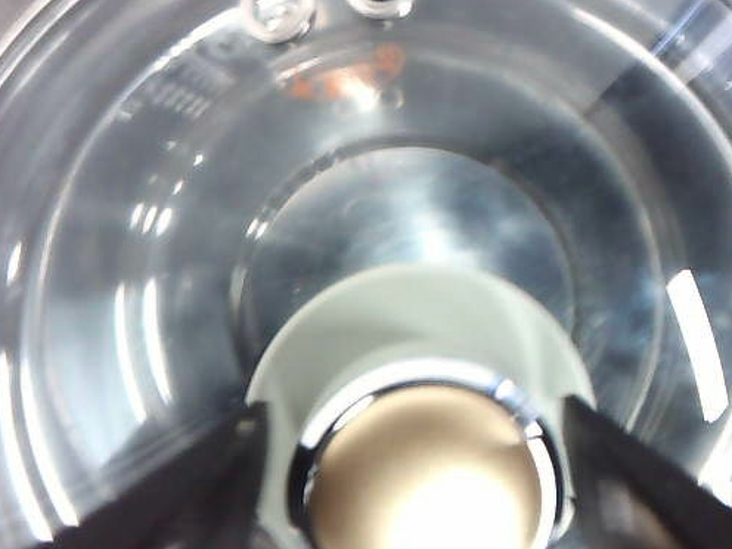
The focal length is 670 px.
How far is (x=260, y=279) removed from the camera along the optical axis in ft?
0.862

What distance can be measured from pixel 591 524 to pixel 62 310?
0.154 meters

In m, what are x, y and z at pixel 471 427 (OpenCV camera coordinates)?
(0.017, 0.024, 0.105)

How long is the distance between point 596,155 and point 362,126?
85mm

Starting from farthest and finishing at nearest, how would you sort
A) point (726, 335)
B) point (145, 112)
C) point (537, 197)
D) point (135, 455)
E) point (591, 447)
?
point (537, 197) > point (135, 455) > point (726, 335) > point (145, 112) > point (591, 447)

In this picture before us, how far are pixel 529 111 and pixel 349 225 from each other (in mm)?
81

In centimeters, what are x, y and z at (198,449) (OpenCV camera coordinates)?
(-2.5, 2.7, 10.6)

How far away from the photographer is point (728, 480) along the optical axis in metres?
0.195

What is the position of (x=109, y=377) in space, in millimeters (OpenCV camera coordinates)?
(-80, 32, 221)

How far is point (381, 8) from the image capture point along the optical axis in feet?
0.514

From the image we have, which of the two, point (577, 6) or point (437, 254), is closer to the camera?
point (577, 6)

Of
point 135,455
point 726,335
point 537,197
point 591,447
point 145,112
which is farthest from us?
point 537,197

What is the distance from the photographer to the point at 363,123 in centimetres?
24.1

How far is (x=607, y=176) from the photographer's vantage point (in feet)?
0.768

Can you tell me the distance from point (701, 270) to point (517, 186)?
0.075 meters

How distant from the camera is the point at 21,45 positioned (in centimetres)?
14.9

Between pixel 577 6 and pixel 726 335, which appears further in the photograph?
pixel 726 335

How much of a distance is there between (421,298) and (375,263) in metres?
0.139

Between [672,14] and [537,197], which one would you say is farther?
[537,197]

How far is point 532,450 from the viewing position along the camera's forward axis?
10.5cm

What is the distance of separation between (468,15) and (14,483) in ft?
0.562

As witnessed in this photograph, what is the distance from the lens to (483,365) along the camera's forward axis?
4.21 inches

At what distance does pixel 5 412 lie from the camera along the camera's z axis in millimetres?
184
